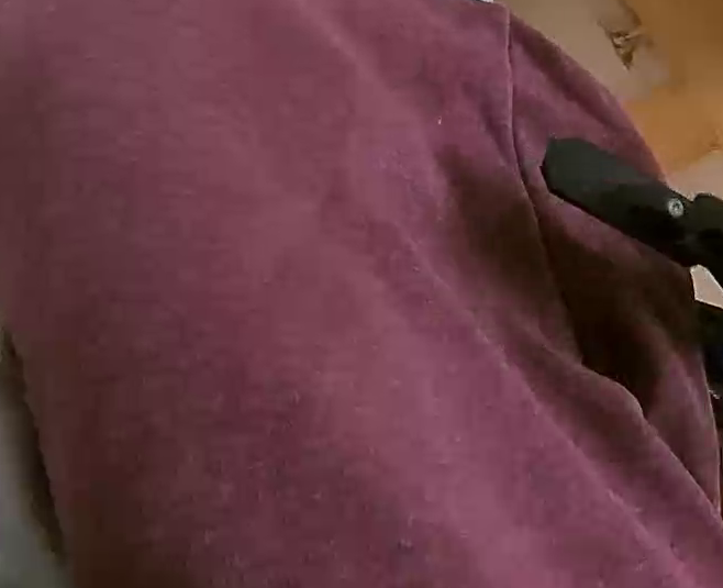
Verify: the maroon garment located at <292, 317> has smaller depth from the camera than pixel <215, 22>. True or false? true
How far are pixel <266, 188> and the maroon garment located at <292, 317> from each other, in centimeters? Pixel <266, 188> and the maroon garment located at <292, 317> are 3.2 cm apart.
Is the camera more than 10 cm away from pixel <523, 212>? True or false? true
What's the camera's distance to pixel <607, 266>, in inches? In camera coordinates, pixel <607, 266> has a depth of 9.3 in.
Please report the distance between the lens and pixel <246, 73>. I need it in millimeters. From the lens, pixel <246, 73> is about 186 mm away.
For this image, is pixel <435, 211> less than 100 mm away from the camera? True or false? false
